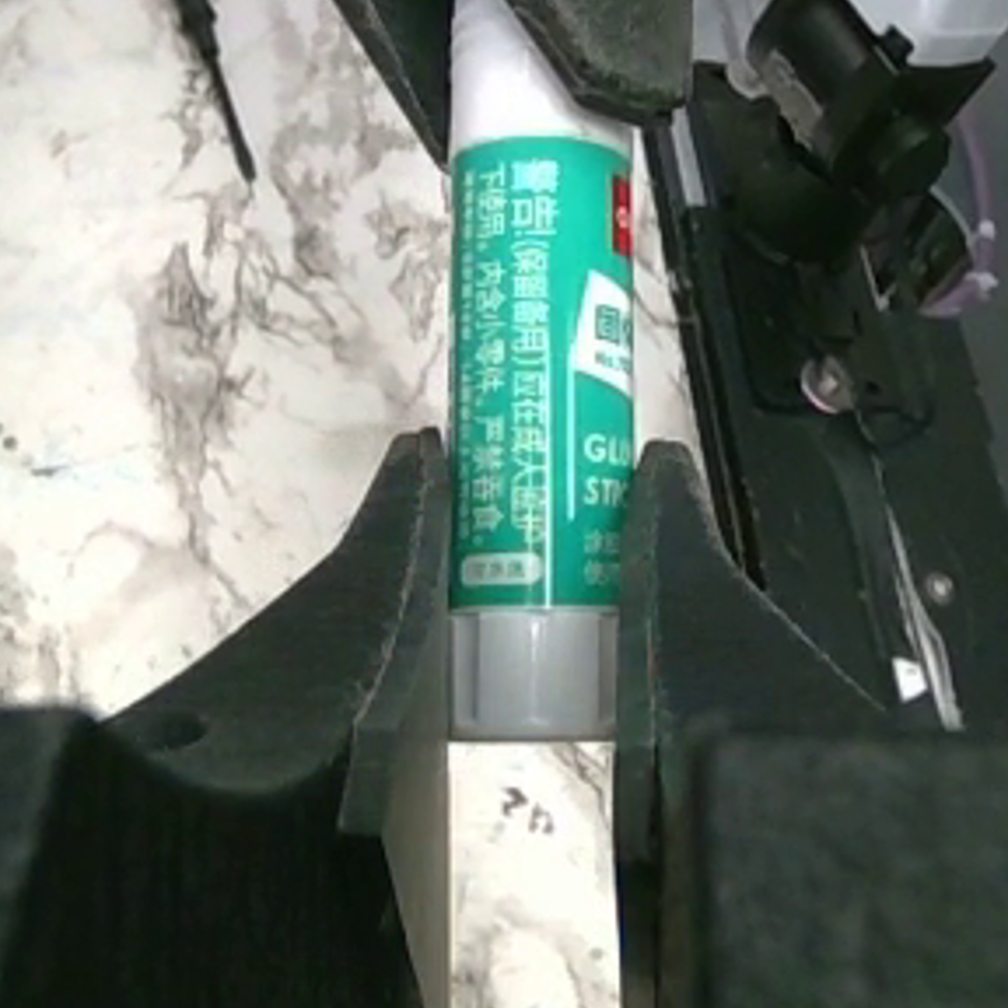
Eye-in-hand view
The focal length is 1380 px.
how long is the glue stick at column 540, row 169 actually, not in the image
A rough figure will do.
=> about 7 cm
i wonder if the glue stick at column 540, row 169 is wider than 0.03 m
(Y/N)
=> N
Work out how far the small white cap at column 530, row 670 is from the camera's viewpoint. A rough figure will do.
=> about 12 cm
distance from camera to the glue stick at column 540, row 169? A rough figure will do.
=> about 14 cm
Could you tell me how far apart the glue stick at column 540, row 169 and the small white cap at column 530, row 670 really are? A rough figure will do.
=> about 5 cm
